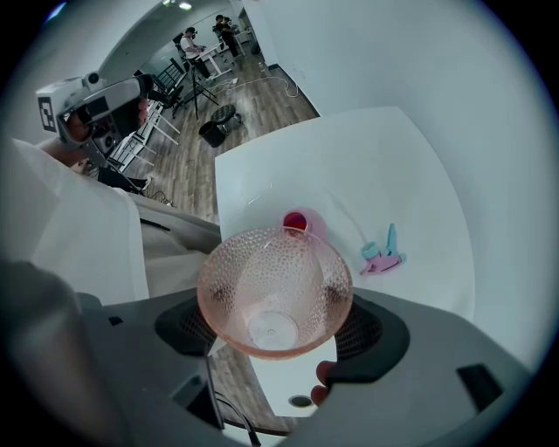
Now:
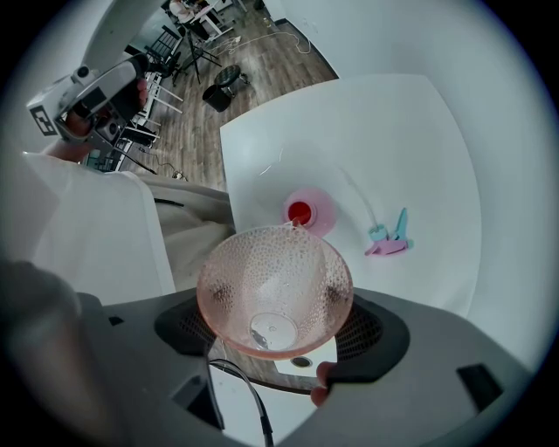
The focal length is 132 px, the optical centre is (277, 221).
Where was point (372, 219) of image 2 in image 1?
[363, 240]
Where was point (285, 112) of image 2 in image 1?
[275, 145]
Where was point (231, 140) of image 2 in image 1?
[224, 169]
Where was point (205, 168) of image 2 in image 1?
[195, 199]
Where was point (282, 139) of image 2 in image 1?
[273, 168]
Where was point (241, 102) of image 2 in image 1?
[234, 140]
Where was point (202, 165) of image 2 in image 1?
[192, 196]
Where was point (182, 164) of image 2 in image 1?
[172, 194]
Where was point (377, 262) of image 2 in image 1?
[373, 280]
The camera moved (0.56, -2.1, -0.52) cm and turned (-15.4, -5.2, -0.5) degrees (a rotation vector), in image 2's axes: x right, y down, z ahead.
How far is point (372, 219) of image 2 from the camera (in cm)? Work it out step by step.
In image 1: (363, 240)
Lens distortion: too large to triangulate
Estimated depth ≈ 21.7 cm
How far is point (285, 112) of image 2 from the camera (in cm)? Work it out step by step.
In image 1: (275, 145)
Lens distortion: too large to triangulate
Estimated depth ≈ 25.9 cm
